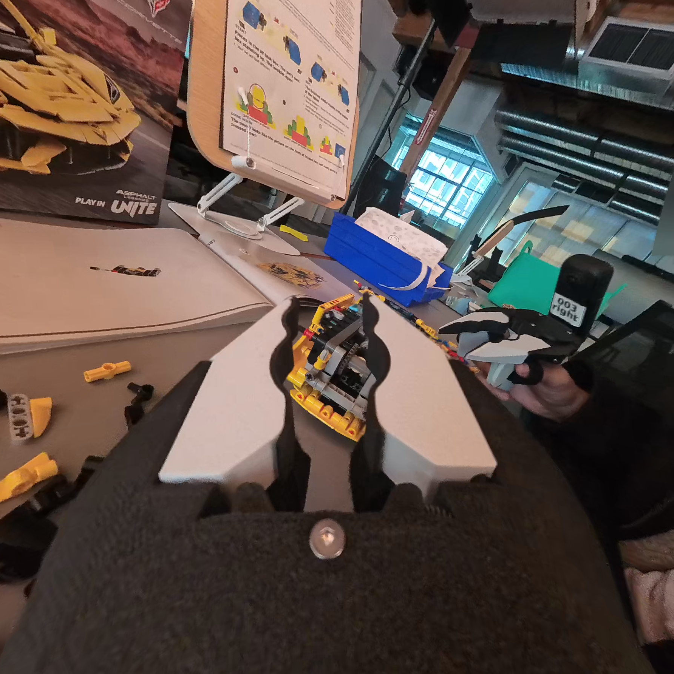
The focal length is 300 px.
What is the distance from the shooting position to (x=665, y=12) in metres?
2.721

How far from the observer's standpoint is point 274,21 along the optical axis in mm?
415

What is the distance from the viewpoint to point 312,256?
0.692 m

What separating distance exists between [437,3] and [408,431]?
1009 millimetres

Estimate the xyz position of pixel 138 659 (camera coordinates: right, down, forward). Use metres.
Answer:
(-0.025, 0.040, 0.040)

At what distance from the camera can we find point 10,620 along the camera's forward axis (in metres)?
0.107

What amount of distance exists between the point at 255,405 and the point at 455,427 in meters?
0.050

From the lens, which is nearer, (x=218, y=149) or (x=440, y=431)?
(x=440, y=431)

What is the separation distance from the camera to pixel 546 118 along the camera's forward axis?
4.602 meters

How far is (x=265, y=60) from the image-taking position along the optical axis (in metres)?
0.421

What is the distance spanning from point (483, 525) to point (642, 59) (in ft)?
13.281

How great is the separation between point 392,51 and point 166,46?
18.871 feet

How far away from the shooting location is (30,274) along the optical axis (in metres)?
0.239

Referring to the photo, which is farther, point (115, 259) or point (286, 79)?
point (286, 79)

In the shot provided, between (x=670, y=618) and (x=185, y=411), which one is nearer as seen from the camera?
(x=185, y=411)

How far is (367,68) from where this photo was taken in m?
4.295

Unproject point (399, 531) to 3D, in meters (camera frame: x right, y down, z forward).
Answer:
(0.010, 0.032, 0.052)

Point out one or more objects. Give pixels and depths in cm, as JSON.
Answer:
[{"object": "chassis", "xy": [333, 372], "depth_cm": 23.2}, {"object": "blue bin", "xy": [381, 270], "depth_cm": 69.1}, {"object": "yellow connector", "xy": [107, 370], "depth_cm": 19.6}]
